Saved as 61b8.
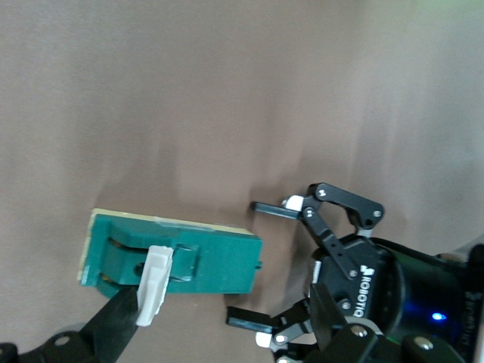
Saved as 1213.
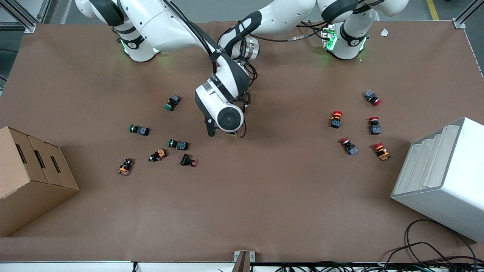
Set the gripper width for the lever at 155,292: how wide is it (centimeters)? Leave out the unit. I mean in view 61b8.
1.3

